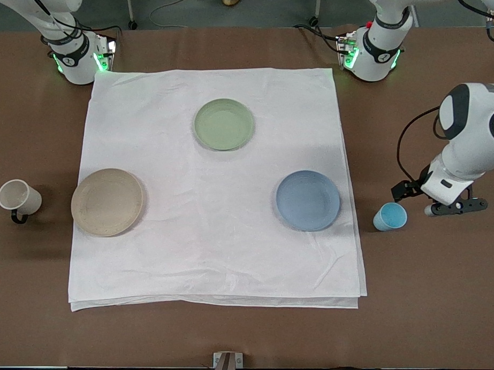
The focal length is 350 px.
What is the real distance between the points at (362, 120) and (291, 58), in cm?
35.4
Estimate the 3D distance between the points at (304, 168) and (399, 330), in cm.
54.2
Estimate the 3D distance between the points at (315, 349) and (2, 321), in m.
0.887
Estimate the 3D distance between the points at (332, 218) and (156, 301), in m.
0.579
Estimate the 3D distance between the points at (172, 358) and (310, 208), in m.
0.592
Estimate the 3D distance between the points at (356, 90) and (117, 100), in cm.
85.6
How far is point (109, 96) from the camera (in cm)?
126.4
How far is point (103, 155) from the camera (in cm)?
118.7
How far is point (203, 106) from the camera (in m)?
1.224
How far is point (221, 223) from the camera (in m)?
1.099
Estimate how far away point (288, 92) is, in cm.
126.2
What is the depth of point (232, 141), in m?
1.191
